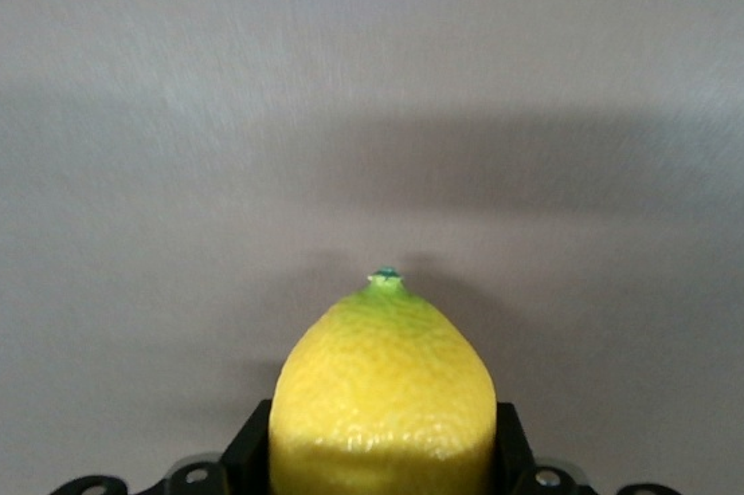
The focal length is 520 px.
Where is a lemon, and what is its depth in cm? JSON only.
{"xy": [383, 416], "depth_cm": 11.9}
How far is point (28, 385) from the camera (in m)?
0.174
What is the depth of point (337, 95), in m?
0.157
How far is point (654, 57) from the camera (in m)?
0.156
